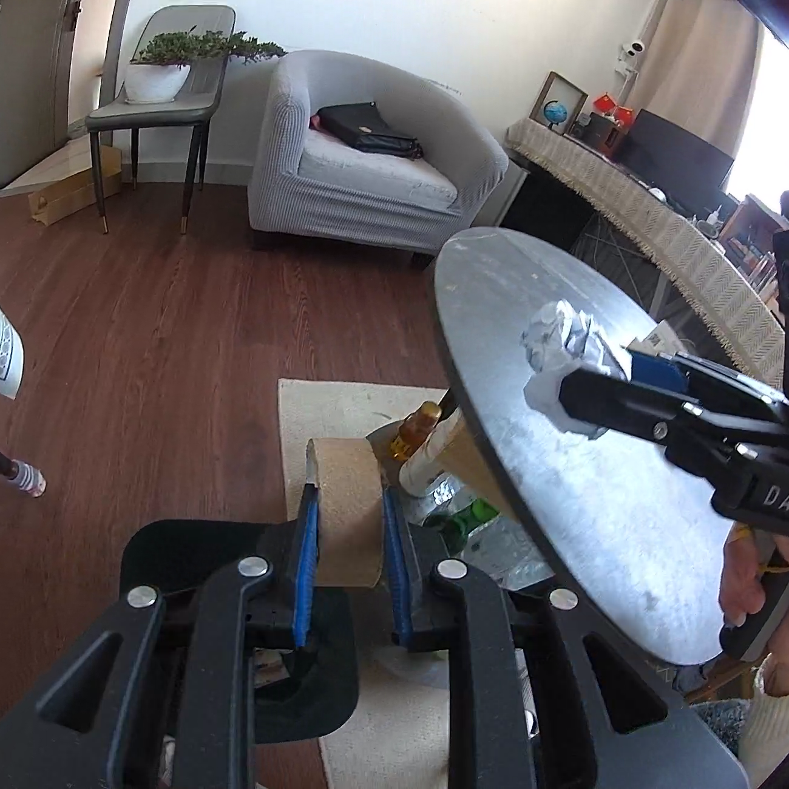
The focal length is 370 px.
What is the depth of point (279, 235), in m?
1.183
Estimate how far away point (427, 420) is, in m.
0.538
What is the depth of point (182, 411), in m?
0.701
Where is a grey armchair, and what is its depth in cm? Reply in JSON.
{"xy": [311, 184], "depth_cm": 86.4}
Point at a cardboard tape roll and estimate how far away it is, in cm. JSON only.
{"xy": [345, 470], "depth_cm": 11.7}
